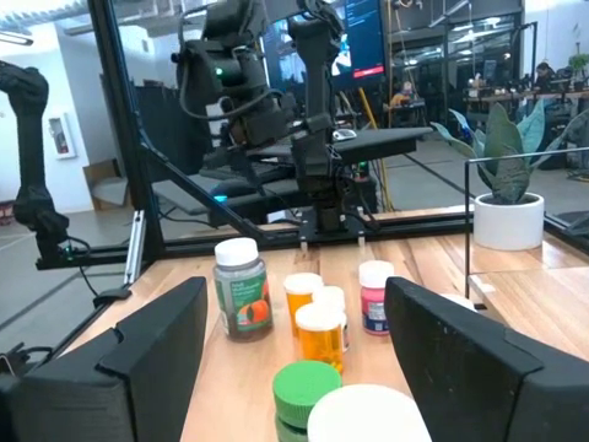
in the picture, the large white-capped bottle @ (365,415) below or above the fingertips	Below.
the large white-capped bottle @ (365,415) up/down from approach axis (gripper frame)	Down by 3.6 inches.
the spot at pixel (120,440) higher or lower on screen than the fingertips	Lower.
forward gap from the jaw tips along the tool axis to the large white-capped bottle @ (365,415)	1.7 inches.
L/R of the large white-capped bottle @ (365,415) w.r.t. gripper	Right.
